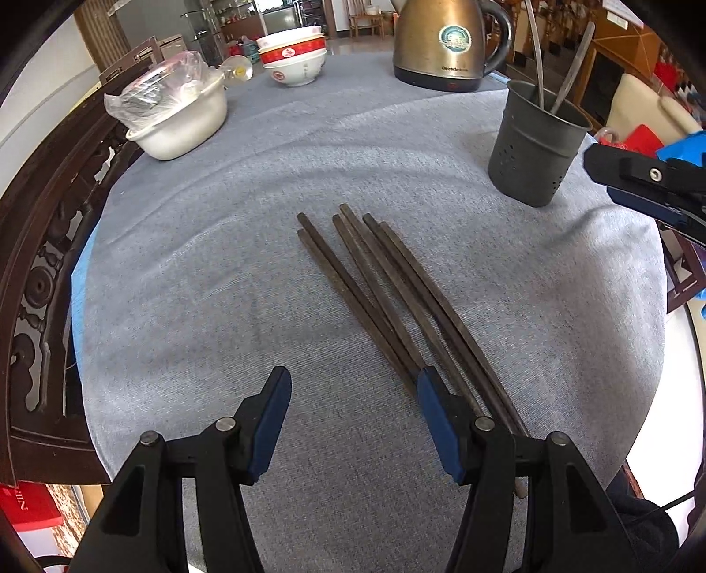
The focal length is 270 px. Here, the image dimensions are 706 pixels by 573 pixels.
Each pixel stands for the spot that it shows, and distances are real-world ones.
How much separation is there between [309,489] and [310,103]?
45.0 cm

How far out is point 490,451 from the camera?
0.203 feet

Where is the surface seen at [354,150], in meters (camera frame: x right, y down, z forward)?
(0.002, -0.158, 0.250)

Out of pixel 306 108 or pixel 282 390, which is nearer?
pixel 282 390

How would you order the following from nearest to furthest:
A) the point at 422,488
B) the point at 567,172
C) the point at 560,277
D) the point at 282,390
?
the point at 282,390, the point at 422,488, the point at 560,277, the point at 567,172

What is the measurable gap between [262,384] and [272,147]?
26.3cm

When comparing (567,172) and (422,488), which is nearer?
(422,488)

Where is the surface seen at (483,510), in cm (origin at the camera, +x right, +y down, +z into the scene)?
(3.0, 4.7, 4.3)

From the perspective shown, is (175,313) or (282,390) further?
(175,313)

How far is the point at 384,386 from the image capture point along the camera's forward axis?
0.160 m

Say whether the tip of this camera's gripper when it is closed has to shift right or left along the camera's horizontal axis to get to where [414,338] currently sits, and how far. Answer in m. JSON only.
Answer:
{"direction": "right", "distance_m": 0.040}

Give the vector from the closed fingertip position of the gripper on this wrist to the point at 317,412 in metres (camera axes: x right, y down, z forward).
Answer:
(-0.022, 0.033, 0.027)

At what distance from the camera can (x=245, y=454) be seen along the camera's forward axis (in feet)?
0.215

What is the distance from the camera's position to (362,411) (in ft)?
0.510

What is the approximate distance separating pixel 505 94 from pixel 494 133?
183 mm

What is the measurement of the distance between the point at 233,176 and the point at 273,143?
0.065 m

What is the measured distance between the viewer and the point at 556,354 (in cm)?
15.2

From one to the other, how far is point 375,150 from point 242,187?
14.4cm

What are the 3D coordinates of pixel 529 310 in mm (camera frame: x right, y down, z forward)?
(129, 5, 167)

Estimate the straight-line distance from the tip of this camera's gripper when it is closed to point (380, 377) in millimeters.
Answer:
38

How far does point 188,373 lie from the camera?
0.573ft

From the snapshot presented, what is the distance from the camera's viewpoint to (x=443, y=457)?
7.5 centimetres

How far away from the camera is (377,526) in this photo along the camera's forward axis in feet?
0.395

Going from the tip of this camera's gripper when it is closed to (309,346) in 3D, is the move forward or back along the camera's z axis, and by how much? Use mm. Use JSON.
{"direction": "forward", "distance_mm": 45}

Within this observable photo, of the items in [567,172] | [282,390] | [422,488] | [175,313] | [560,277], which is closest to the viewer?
[282,390]

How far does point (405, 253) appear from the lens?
0.193 metres

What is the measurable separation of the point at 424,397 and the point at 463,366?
66 mm
